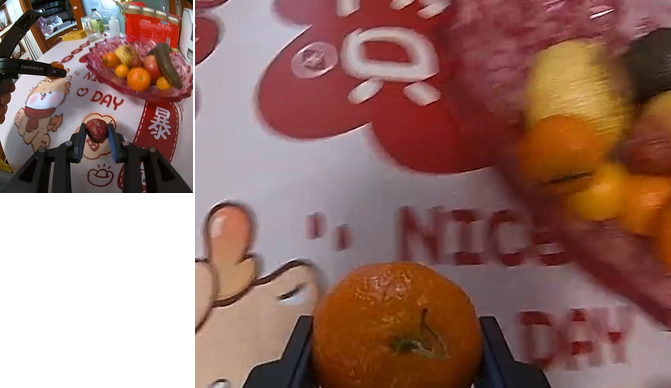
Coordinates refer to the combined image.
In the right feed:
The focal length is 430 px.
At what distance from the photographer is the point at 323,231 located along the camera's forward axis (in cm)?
20.2

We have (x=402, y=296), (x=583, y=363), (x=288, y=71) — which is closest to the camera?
(x=402, y=296)

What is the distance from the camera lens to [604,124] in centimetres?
20.1

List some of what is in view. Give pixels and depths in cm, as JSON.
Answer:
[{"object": "orange tangerine", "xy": [397, 346], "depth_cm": 8.9}]

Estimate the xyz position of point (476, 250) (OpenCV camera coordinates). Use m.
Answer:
(0.022, 0.028, 0.214)

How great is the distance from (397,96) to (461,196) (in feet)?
0.25

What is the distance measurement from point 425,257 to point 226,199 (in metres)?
0.10

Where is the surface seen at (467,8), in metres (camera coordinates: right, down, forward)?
(0.020, -0.097, 0.211)

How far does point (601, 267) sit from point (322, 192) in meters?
0.14

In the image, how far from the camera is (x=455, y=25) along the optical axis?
0.634 ft

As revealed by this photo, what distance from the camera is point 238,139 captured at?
0.22 metres

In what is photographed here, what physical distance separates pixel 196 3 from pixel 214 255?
211 millimetres

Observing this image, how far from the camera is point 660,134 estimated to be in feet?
0.69

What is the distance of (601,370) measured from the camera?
0.640 ft

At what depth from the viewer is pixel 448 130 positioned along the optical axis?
0.813 ft

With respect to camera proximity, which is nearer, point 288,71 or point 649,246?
point 649,246

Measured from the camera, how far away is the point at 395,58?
270 mm

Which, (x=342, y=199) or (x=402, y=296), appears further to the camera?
(x=342, y=199)
